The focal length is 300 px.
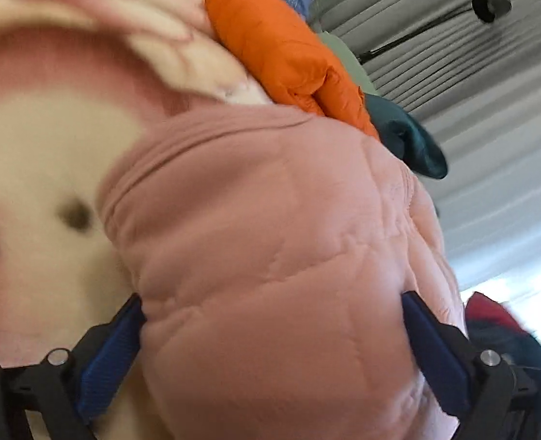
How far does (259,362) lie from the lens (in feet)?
0.256

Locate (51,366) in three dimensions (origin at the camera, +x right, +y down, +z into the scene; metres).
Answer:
(-0.063, 0.043, 0.060)

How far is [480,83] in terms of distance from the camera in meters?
0.876

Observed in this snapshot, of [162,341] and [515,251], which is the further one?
[515,251]

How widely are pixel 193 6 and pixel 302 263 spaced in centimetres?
45.1

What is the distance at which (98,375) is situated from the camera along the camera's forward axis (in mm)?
70

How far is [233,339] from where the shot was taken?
0.081 m

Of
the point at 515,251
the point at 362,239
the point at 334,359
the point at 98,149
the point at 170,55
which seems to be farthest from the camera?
the point at 515,251

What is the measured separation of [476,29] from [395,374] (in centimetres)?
137.1

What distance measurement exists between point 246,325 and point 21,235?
3.66 inches

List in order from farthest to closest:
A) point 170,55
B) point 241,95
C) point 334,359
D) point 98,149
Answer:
point 241,95
point 170,55
point 98,149
point 334,359

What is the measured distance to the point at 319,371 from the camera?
78mm

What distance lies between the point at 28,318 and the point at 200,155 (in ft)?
0.289

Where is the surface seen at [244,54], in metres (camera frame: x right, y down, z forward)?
(-0.030, -0.192, 0.307)

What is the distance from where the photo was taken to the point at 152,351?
91mm

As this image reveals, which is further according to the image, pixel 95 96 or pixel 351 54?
pixel 351 54

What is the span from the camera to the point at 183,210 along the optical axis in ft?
0.307

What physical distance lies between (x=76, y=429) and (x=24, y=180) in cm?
10.0

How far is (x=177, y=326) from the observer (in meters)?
0.088

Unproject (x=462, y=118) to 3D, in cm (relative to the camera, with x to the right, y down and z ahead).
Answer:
(77.4, -40.3, 96.6)

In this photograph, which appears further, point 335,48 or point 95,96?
point 335,48

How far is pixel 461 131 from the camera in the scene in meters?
0.978

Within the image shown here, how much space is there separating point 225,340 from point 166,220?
4.3 centimetres
